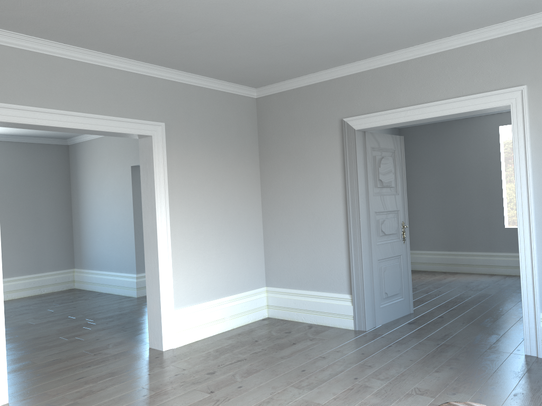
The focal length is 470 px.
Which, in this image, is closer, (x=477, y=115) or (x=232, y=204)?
(x=232, y=204)

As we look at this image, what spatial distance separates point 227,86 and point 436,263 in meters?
5.22

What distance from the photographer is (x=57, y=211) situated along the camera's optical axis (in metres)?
8.49

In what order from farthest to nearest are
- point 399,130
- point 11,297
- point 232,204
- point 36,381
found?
point 399,130, point 11,297, point 232,204, point 36,381

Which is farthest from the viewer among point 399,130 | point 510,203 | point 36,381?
point 510,203

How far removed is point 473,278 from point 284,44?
524 centimetres

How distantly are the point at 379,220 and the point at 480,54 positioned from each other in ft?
6.28

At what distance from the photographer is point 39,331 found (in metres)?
5.52

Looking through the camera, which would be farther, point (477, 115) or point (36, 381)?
point (477, 115)

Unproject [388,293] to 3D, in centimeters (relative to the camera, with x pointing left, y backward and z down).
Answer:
(-127, -510, 102)

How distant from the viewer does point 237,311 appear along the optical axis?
5.23 metres

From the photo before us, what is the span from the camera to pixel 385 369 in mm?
3699

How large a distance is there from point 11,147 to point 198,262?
16.4 feet

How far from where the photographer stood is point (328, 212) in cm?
508

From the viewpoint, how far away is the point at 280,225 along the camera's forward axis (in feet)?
18.1

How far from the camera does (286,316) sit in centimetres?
544

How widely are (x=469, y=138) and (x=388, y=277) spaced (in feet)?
13.2

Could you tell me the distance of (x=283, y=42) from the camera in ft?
13.3

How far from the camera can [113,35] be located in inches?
145

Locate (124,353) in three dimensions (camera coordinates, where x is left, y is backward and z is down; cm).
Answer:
(139, -446, 147)

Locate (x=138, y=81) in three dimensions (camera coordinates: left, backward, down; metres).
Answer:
(1.25, -4.44, -1.12)

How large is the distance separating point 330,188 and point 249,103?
4.86ft

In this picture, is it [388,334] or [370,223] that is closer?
[388,334]
